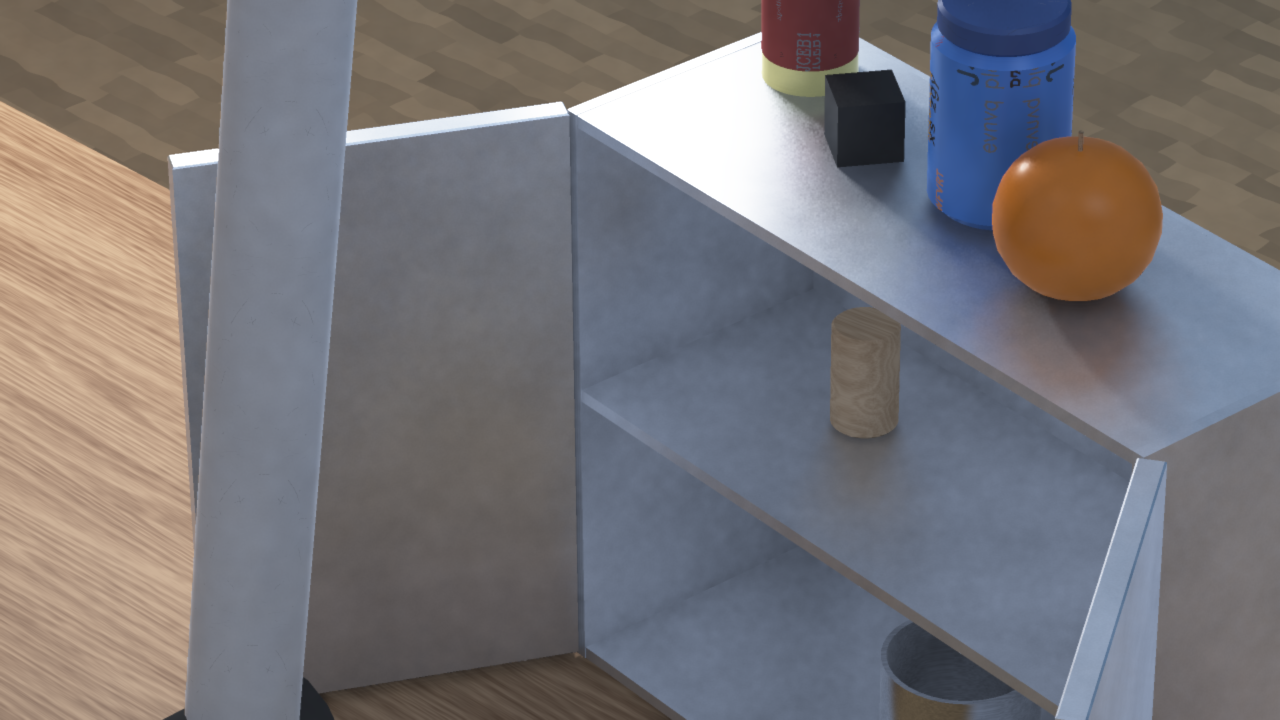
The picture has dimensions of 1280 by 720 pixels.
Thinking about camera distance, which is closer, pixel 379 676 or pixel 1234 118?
pixel 379 676

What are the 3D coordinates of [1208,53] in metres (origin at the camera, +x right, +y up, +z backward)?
(0.576, 0.310, -4.994)

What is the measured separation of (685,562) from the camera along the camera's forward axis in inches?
108.42

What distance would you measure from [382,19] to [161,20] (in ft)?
0.746

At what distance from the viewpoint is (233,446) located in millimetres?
2307

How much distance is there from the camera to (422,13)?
5079mm

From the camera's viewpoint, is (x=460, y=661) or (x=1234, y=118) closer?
(x=460, y=661)

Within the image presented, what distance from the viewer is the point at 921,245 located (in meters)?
2.436

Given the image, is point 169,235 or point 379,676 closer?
point 379,676

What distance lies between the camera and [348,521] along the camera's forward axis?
264.8cm

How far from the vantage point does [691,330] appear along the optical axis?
2.677m

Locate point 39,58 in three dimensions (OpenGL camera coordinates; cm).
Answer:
(-60.9, 30.6, -500.3)

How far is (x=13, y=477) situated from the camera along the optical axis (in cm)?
289.6

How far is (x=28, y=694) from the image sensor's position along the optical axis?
2.712 metres

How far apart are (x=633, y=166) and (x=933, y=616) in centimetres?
30.5

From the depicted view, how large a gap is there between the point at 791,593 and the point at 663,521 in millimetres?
95

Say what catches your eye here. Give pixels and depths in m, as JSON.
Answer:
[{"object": "cylinder", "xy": [864, 373], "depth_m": 2.575}, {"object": "block", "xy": [864, 118], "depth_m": 2.490}]

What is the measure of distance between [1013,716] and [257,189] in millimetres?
568
